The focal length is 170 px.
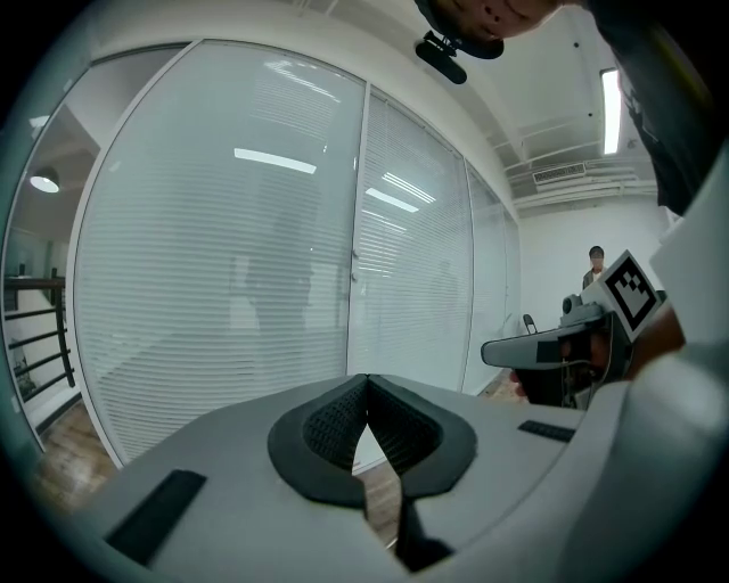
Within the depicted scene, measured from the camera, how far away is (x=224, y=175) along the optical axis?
1.346ft

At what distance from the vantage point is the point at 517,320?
7.839ft

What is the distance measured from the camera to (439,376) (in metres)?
1.039

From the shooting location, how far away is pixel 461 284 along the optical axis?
45.73 inches

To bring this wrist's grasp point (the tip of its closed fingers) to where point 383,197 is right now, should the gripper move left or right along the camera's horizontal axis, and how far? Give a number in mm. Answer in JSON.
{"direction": "right", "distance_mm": 74}

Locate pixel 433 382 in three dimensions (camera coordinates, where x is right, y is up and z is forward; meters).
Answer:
(0.440, -0.601, 1.009)

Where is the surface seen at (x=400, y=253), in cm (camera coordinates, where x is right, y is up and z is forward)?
(16.7, 18.3, 82.1)

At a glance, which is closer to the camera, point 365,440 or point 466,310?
point 365,440

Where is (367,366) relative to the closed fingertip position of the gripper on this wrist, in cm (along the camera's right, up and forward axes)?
(-0.3, -28.2, 61.6)

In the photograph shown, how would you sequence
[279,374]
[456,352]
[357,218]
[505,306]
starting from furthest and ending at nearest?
[505,306], [456,352], [357,218], [279,374]

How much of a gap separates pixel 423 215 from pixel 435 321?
0.632 meters

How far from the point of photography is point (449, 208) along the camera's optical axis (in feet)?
3.564

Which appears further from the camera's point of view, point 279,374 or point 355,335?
point 355,335

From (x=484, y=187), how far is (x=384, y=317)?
6.518 feet

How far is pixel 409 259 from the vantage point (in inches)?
33.71

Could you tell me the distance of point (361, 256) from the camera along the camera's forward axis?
70.1cm

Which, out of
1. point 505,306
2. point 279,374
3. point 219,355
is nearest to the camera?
point 219,355

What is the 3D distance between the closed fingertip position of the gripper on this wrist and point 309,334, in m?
0.538

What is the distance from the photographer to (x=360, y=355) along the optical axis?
0.704 m

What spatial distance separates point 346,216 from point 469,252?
107.8 centimetres

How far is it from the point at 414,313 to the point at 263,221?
2.579ft

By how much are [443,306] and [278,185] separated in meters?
1.064

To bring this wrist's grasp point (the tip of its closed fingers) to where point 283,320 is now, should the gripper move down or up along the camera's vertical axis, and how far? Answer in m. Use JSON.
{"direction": "down", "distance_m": 0.048}

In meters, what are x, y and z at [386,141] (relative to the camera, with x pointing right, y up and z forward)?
(0.114, 0.836, 0.782)

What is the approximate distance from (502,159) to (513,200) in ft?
2.743

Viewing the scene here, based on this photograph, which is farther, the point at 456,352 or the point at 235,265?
the point at 456,352

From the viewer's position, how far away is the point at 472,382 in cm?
136.5
